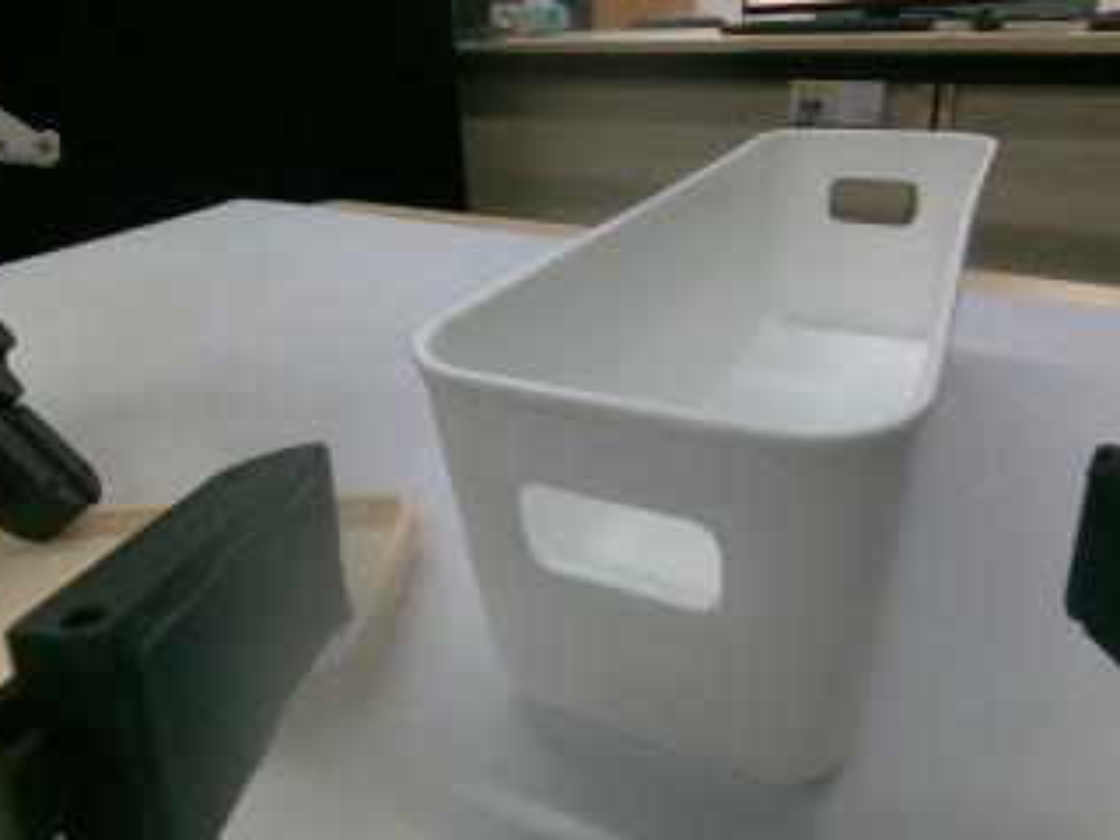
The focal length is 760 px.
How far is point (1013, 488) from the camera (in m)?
0.27
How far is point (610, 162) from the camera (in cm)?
168.5
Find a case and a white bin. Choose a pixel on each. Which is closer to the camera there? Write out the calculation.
Case: at (365, 540), depth ≈ 25.1 cm
White bin: at (803, 579), depth ≈ 12.9 cm
Comparison: 12.9 < 25.1
Closer to the camera: white bin
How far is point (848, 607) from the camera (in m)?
0.13
